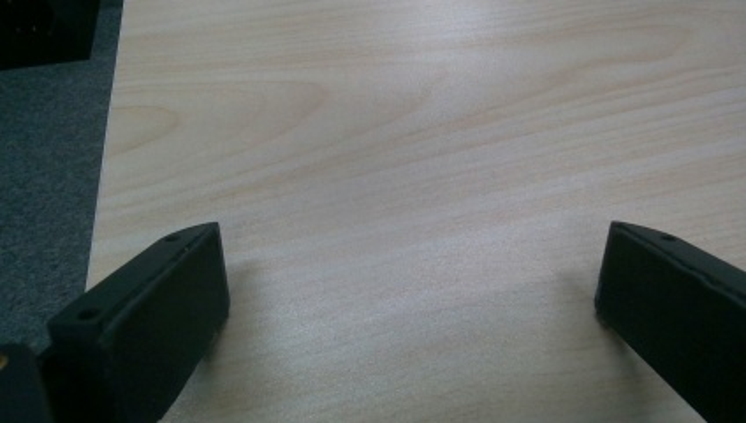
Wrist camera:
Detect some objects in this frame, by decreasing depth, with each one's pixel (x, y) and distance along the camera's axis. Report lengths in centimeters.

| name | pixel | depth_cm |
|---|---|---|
| black object | [681, 307] | 7.2 |
| black object | [125, 349] | 6.1 |

